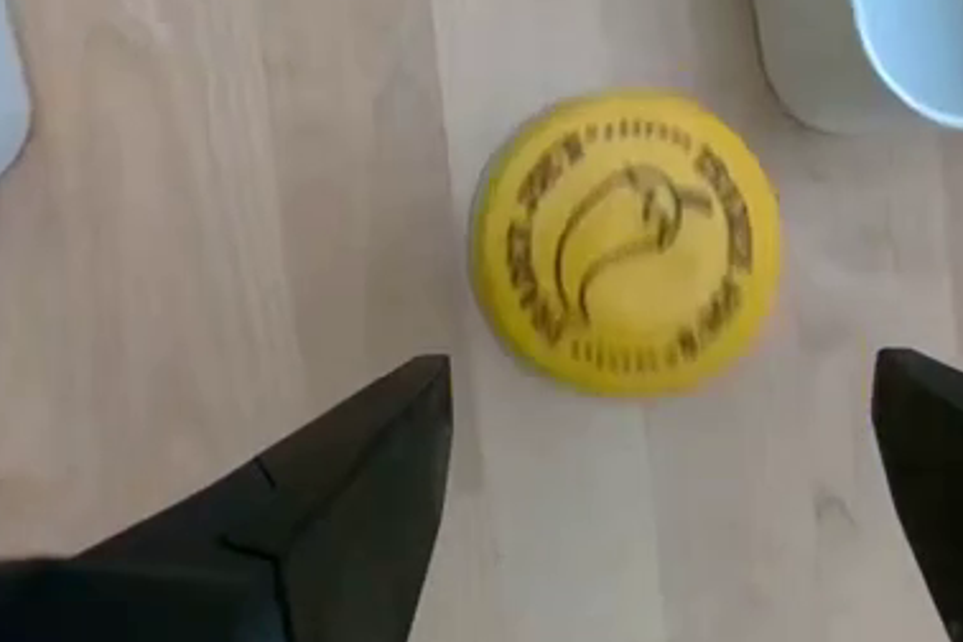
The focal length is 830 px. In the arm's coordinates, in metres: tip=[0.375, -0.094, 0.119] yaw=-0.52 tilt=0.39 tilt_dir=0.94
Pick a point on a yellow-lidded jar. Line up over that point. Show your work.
Yellow-lidded jar: at (627, 245)
Spot straight below the gripper: (647, 373)
Error right in the picture ≈ -0.003 m
Error up in the picture ≈ 0.019 m
Picture right, in the arm's axes = (cos(yaw), sin(yaw)) = (cos(-0.52), sin(-0.52)) = (0.868, -0.497)
Picture up, in the arm's axes = (-sin(yaw), cos(yaw)) = (0.497, 0.868)
Move = error right × picture right + error up × picture up = -0.003 × (0.868, -0.497) + 0.019 × (0.497, 0.868) = (0.007, 0.018) m
Target = tip + move = (0.375, -0.094) + (0.007, 0.018) = (0.382, -0.076) m
Distance to move = √(0.007² + 0.018²) = 0.019 m
Lined up before moving (within 0.02 m)? 0.019 < 0.02, so yes
